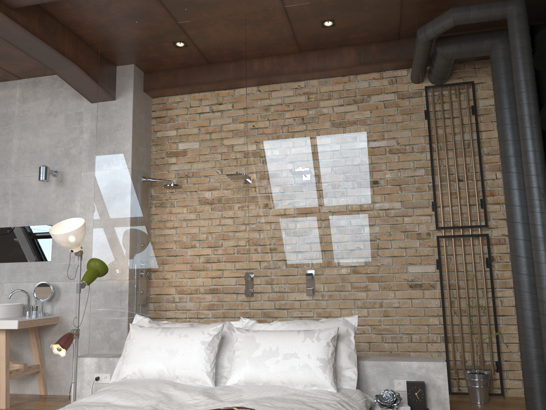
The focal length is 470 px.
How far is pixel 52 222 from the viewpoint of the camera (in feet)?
16.3

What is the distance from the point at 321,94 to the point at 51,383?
381 cm

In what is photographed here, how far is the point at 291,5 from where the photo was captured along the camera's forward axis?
4017mm

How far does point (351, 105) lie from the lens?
378 centimetres

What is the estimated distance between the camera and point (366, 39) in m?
3.83

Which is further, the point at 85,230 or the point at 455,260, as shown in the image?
the point at 455,260

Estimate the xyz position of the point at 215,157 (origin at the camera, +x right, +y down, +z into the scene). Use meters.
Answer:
(-0.49, -0.40, 3.97)

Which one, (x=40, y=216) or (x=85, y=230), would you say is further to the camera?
(x=40, y=216)

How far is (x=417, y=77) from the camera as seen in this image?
3.69 meters

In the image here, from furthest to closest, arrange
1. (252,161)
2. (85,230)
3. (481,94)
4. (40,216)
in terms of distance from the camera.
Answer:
(40,216), (481,94), (252,161), (85,230)

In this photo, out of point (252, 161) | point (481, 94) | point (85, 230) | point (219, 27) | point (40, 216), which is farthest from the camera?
point (40, 216)

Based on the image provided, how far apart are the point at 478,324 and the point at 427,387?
1337 mm

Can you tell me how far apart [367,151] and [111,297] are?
244 centimetres

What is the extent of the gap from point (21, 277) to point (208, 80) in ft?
9.49

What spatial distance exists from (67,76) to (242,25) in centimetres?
180

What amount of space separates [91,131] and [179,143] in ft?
4.90

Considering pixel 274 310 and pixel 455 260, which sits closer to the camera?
pixel 274 310

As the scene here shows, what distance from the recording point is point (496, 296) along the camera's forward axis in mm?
4300

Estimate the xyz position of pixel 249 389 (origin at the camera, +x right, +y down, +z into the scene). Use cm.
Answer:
(-14, 112, 287)

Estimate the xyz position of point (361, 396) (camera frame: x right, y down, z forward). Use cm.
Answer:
(54, 118, 291)

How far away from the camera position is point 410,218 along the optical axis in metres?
3.55

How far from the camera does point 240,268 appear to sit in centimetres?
378

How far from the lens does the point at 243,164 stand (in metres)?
3.91
